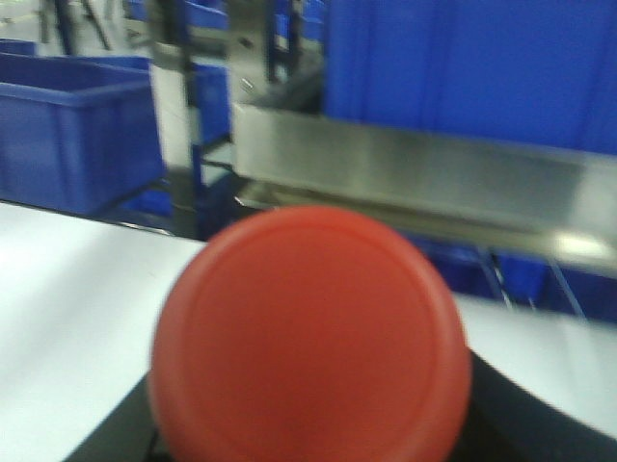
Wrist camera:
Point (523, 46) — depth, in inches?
15.6
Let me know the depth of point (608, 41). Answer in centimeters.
38.0
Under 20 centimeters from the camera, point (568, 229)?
No
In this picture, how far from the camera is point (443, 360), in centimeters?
6.8
